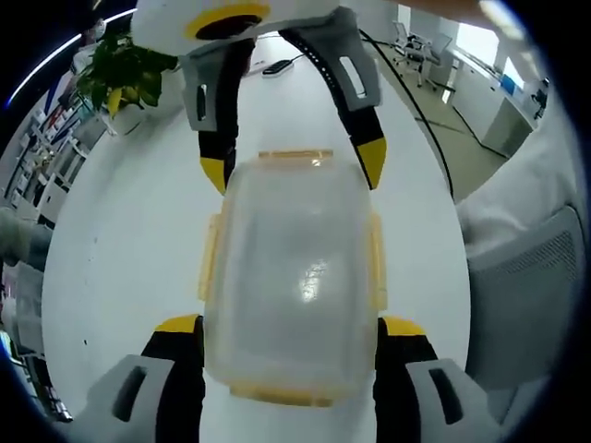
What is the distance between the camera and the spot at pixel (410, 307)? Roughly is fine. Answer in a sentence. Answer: The camera is separated from the spot at pixel (410, 307) by 6 inches.
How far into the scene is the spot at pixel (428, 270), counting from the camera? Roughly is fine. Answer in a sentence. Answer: The z-distance from the camera to the spot at pixel (428, 270) is 7 inches.
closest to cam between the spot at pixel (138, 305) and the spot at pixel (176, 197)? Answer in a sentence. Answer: Of the spot at pixel (138, 305) and the spot at pixel (176, 197), nearest the camera position is the spot at pixel (138, 305).
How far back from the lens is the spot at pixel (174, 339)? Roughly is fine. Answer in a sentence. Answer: Along the camera's viewing axis, the spot at pixel (174, 339) is 3 inches out.
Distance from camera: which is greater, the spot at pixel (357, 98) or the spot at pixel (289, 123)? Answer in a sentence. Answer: Of the two, the spot at pixel (357, 98) and the spot at pixel (289, 123), the farther is the spot at pixel (289, 123).
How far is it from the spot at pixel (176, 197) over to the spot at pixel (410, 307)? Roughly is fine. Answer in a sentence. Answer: Between the spot at pixel (176, 197) and the spot at pixel (410, 307), the distance is 13 inches.
